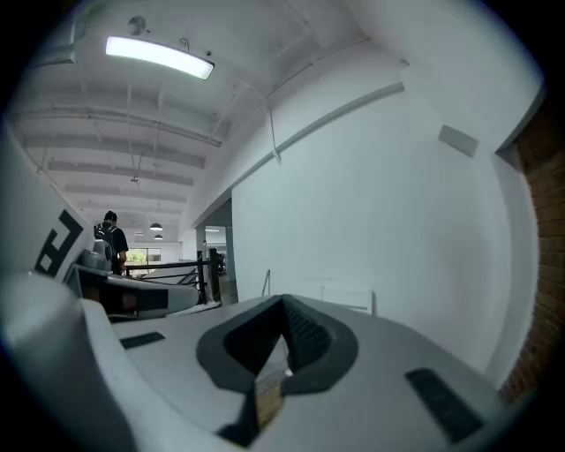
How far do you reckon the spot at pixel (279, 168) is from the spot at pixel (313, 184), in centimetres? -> Approximately 45.2cm.
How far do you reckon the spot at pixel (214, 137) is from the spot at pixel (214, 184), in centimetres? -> Approximately 88.6cm.
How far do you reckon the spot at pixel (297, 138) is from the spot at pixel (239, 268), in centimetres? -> Approximately 160.6cm.
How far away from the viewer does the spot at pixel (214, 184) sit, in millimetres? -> Maybe 2299mm.
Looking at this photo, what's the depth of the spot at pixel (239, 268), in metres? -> 1.617m from the camera.
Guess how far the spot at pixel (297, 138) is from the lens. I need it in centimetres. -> 108.8cm from the camera.
